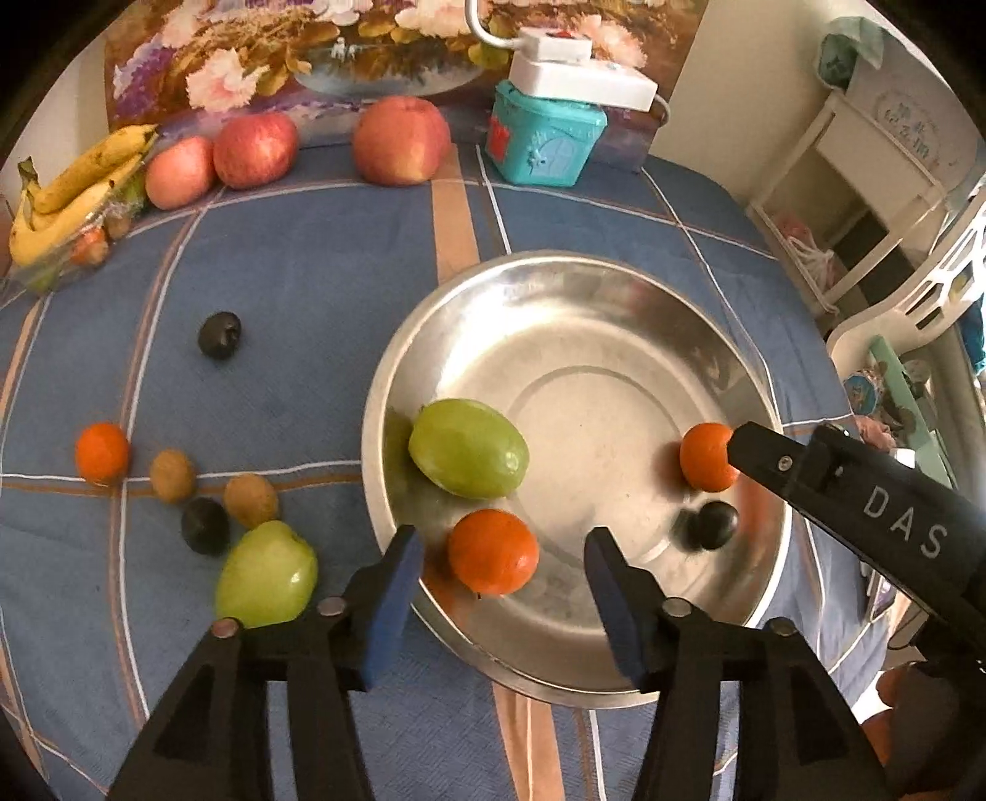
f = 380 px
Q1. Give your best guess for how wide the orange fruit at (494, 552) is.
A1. 3.6 cm

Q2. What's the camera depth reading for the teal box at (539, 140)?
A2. 22.6 cm

